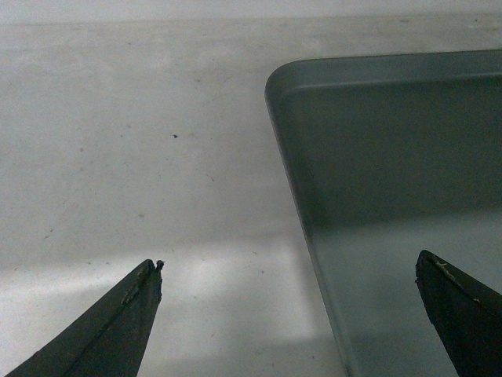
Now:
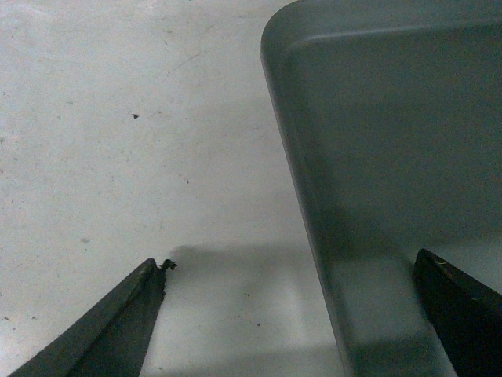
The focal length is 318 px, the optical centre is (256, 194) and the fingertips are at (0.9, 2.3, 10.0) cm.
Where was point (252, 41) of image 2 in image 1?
[259, 88]
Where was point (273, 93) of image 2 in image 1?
[273, 123]
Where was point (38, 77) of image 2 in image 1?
[106, 109]
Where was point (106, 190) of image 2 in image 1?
[155, 183]
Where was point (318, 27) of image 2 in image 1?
[305, 80]
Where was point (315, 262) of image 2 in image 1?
[302, 227]
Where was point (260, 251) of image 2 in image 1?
[264, 225]
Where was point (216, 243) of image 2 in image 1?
[233, 220]
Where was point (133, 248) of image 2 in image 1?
[175, 221]
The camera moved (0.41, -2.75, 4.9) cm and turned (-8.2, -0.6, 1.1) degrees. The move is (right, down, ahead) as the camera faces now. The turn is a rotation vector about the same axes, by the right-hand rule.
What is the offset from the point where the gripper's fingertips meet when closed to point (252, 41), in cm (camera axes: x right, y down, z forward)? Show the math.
In image 1: (259, 88)
Lens distortion: small
Without the rotation = (259, 88) rotated by (8.2, 0.6, -1.1) degrees = (260, 34)
Shift in x = 260 - 252 = 8 px, too small to triangulate
Depth ≈ 15.9 cm
Right of the camera = (x - centre x) · depth / focal length = (252 - 256) · 15.9 / 318 = -0.2 cm
Down from the camera = (y - centre y) · depth / focal length = (41 - 194) · 15.9 / 318 = -7.7 cm
From the fingertips = (right, down, depth) - fingertips = (-0.2, -7.7, 15.9) - (0.9, 2.3, 10.0) = (-1.1, -10.0, 5.9) cm
Is that point where the fingertips would close? no
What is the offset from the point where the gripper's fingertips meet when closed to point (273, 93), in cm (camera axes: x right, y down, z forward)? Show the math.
In image 1: (273, 123)
Lens distortion: small
Without the rotation = (273, 123) rotated by (8.2, 0.6, -1.1) degrees = (275, 73)
Shift in y = 73 - 93 = -20 px
Pixels from centre = 73 - 194 = -121 px
Depth = (focal length · move down - pixels from centre · move ahead) / shift = (318 · (-2.75) - (-121) · 4.9) / (-20) = (-874.5 - (-592.9)) / (-20) = -281.6 / (-20) = 14.1 cm
Right of the camera = (x - centre x) · depth / focal length = (273 - 256) · 14.1 / 318 = 0.8 cm
Down from the camera = (y - centre y) · depth / focal length = (93 - 194) · 14.1 / 318 = -4.5 cm
From the fingertips = (right, down, depth) - fingertips = (0.8, -4.5, 14.1) - (0.9, 2.3, 10.0) = (-0.1, -6.8, 4.1) cm
Is that point where the fingertips would close? no
